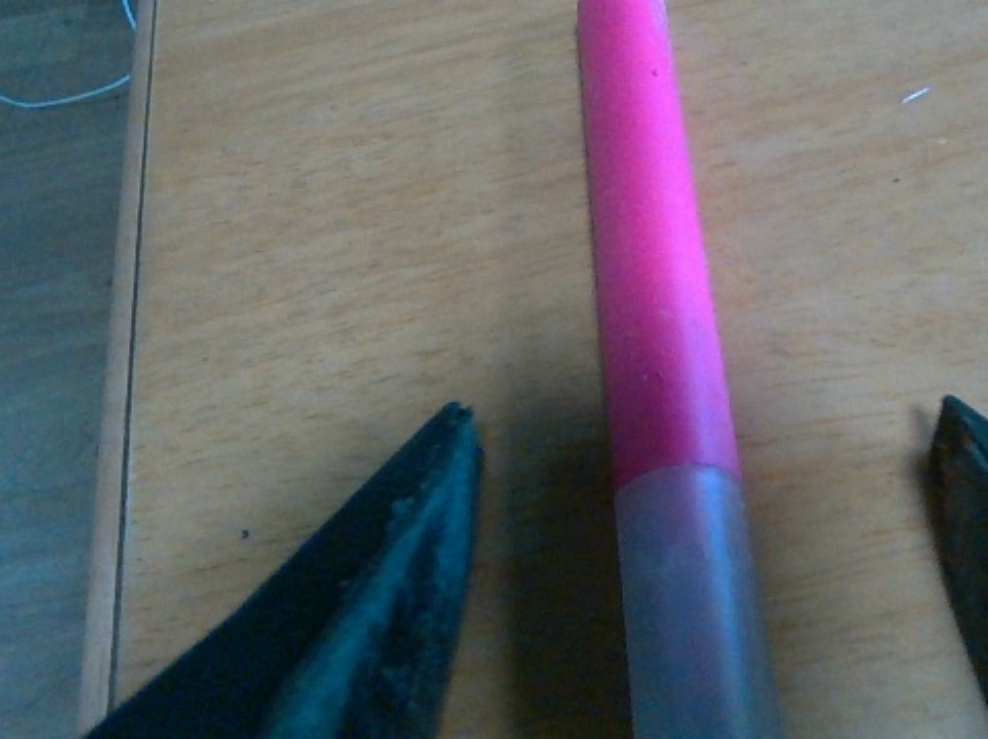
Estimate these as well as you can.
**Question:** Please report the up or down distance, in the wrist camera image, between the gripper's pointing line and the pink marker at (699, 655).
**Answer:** Down 0.005 metres.

